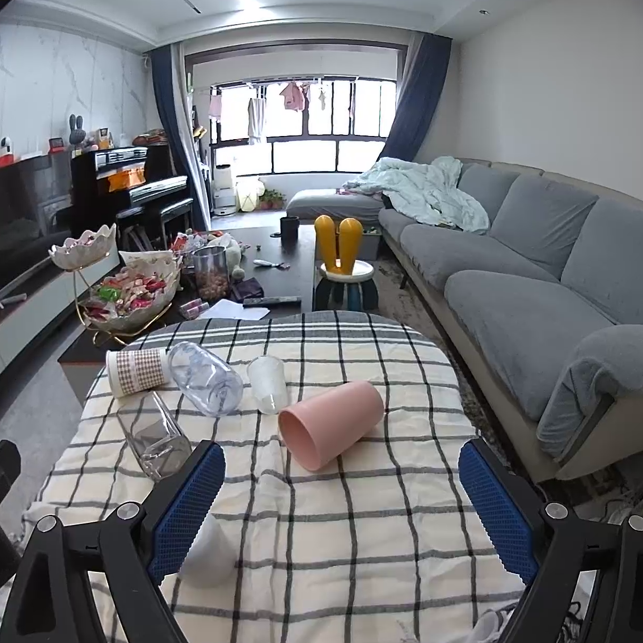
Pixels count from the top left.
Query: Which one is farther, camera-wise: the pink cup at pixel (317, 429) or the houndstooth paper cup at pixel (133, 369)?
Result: The houndstooth paper cup
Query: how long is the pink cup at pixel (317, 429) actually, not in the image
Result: ~11.9 cm
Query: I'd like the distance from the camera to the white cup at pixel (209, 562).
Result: ~21.1 cm
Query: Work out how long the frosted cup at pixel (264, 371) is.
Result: ~7.7 cm
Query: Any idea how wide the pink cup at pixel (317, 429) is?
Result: ~6.4 cm
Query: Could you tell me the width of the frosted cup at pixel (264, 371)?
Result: ~4.3 cm
